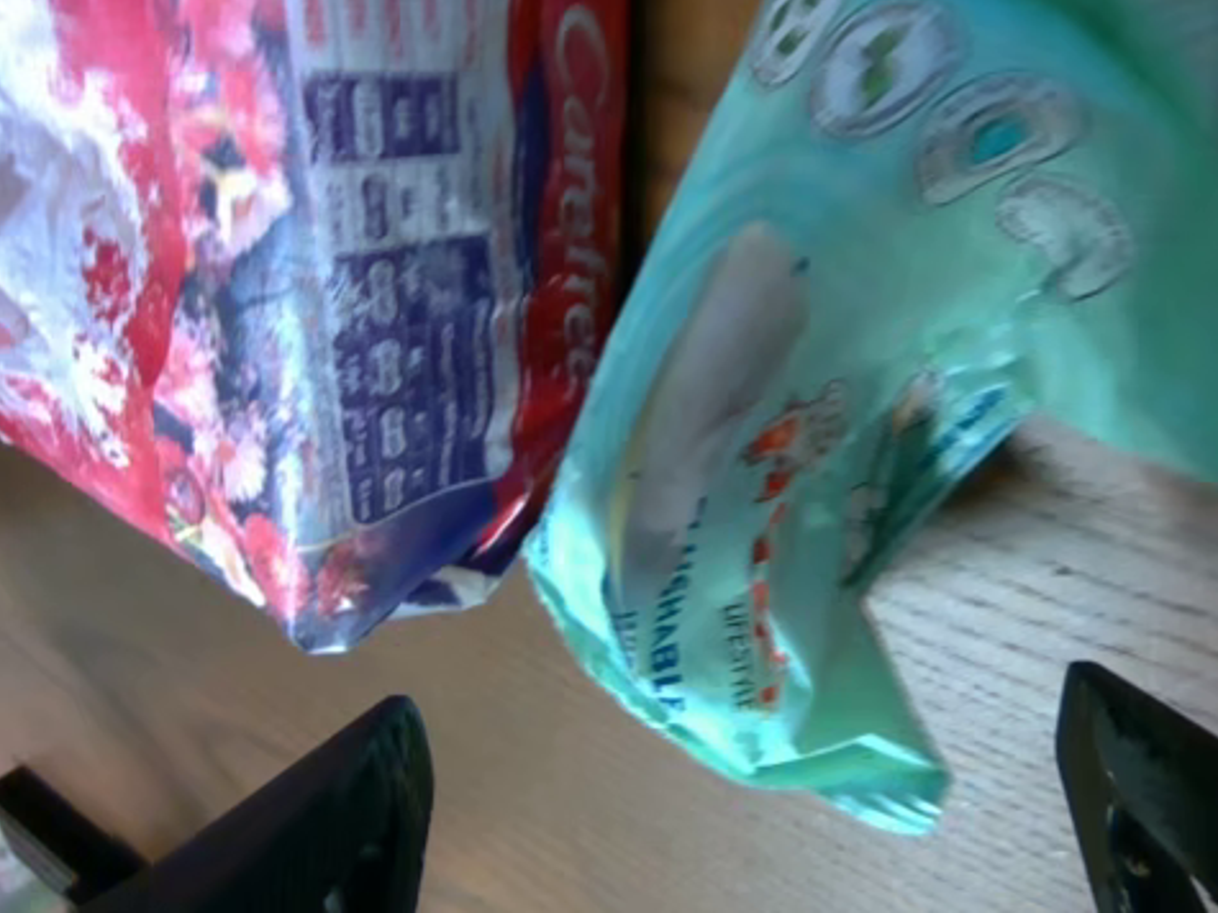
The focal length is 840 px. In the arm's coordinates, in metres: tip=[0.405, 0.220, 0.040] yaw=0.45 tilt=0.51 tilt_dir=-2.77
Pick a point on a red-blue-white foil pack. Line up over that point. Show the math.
Red-blue-white foil pack: pixel (262, 206)
Spot straight below the gripper: (754, 708)
Error right in the image: about -0.050 m
Error up in the image: about 0.058 m
Image right, in the arm's axes = (cos(yaw), sin(yaw)) = (cos(0.45), sin(0.45)) = (0.900, 0.435)
Image up, in the arm's axes = (-sin(yaw), cos(yaw)) = (-0.435, 0.900)
Move = error right * image right + error up * image up = -0.050 * (0.900, 0.435) + 0.058 * (-0.435, 0.900) = (-0.070, 0.030) m
New position = tip + move = (0.405, 0.220) + (-0.070, 0.030) = (0.335, 0.250) m
Distance to move = sqrt((-0.070)^2 + 0.030^2) = 0.076 m
Already lined up (within 0.02 m)? 0.076 >= 0.02, so no
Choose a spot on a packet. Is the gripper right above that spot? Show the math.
Packet: pixel (952, 255)
Spot straight below the gripper: (754, 708)
Error right in the image: about 0.017 m
Error up in the image: about 0.055 m
Image right, in the arm's axes = (cos(yaw), sin(yaw)) = (cos(0.45), sin(0.45)) = (0.900, 0.435)
Image up, in the arm's axes = (-sin(yaw), cos(yaw)) = (-0.435, 0.900)
Move = error right * image right + error up * image up = 0.017 * (0.900, 0.435) + 0.055 * (-0.435, 0.900) = (-0.009, 0.057) m
New position = tip + move = (0.405, 0.220) + (-0.009, 0.057) = (0.396, 0.277) m
Distance to move = sqrt((-0.009)^2 + 0.057^2) = 0.058 m
Lined up (within 0.02 m)? 0.058 >= 0.02, so no
